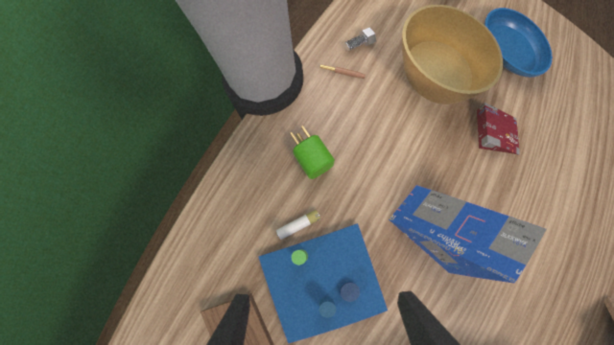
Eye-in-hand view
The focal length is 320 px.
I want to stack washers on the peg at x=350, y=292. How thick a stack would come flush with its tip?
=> 0.3in.
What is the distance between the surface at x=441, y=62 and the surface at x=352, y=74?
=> 4.4in.
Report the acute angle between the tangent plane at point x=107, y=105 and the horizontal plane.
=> 90 degrees.
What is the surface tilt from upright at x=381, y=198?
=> 90 degrees.
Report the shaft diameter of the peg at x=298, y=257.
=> 0.5in.
